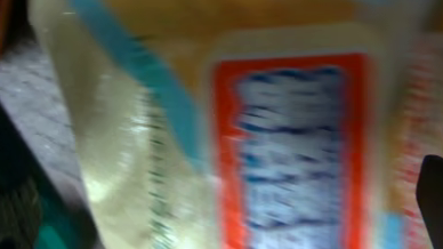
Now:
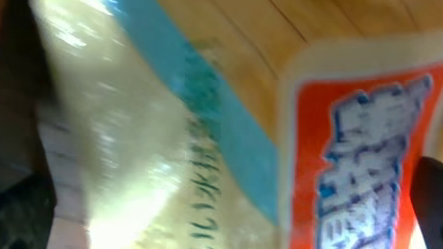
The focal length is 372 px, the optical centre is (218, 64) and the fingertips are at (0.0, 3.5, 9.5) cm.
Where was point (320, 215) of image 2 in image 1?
[246, 179]
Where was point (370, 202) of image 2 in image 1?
[304, 185]
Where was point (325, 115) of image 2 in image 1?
[234, 89]
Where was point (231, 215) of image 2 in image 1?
[172, 164]
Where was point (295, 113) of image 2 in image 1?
[211, 86]
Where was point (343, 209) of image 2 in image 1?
[270, 182]
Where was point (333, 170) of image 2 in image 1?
[250, 140]
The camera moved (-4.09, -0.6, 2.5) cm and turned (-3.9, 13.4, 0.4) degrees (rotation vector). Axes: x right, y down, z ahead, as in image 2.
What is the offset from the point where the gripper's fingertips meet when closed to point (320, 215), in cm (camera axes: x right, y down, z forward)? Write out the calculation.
Same point in image 1: (246, 179)
Lens distortion: small
Corrected for the turn = (246, 179) rotated by (3.9, -13.4, -0.4) degrees = (159, 153)
Disparity in x = 159 − 320 = -161 px
Pixels from centre = 159 − 218 = -59 px
Depth = (focal length × move right − pixels from centre × move ahead) / disparity = (372 × (-4.09) − (-59) × 2.5) / (-161) = (-1521.48 − (-147.5)) / (-161) = -1373.98 / (-161) = 8.5 cm
Right of the camera = (x − centre x) × depth / focal length = (320 − 218) × 8.5 / 372 = 2.3 cm
Down from the camera = (y − centre y) × depth / focal length = (215 − 64) × 8.5 / 372 = 3.5 cm
Offset = (right, down, depth) − fingertips = (2.3, 3.5, 8.5) − (0.0, 3.5, 9.5) = (2.3, 0.0, -1.0) cm
If I closed now, would that point be between the fingertips? maybe
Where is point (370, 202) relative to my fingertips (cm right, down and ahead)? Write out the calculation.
Same point in image 1: (304, 185)
Lens distortion: small
Corrected for the turn = (304, 185) rotated by (3.9, -13.4, -0.4) degrees = (215, 154)
Disparity in x = 215 − 370 = -155 px
Pixels from centre = 215 − 218 = -3 px
Depth = (focal length × move right − pixels from centre × move ahead) / disparity = (372 × (-4.09) − (-3) × 2.5) / (-155) = (-1521.48 − (-7.5)) / (-155) = -1513.98 / (-155) = 9.8 cm
Right of the camera = (x − centre x) × depth / focal length = (370 − 218) × 9.8 / 372 = 4.0 cm
Down from the camera = (y − centre y) × depth / focal length = (202 − 64) × 9.8 / 372 = 3.6 cm
Offset = (right, down, depth) − fingertips = (4.0, 3.6, 9.8) − (0.0, 3.5, 9.5) = (4.0, 0.1, 0.3) cm
If I closed now, would that point be between the fingertips? maybe
